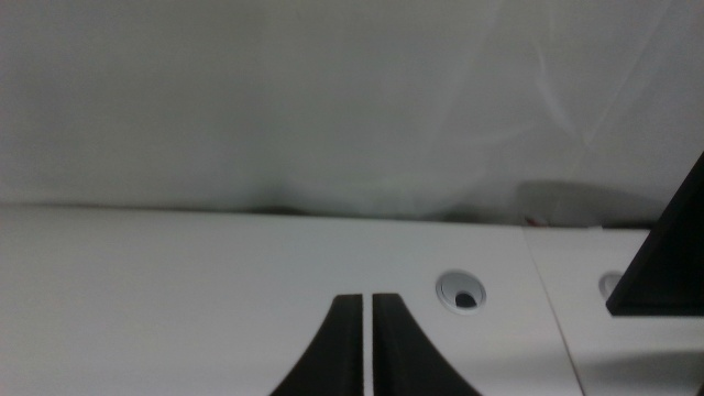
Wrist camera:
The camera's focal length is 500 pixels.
Roughly how far is point x=327, y=52 from point x=670, y=20 in the actual scene? Use a full sentence.
Going straight from point x=327, y=52 to point x=670, y=20 covers 0.349 m.
Roughly how far is point x=329, y=145 from point x=476, y=43 in the actual scene? Use a full sentence.
Going straight from point x=329, y=145 to point x=476, y=43 covers 0.186 m.
Roughly how far is point x=455, y=309 from point x=391, y=238 in the actual scene? Use a full sentence.
Going straight from point x=455, y=309 to point x=391, y=238 covers 0.115 m.
What is the distance between the camera and point x=476, y=43? Use a full sentence.
The range from the camera to point x=476, y=43 is 0.489 m.
Along the viewing direction, how far away is point x=329, y=145? Use a full sentence.
Measured from the camera, point x=329, y=145 is 0.556 m away.
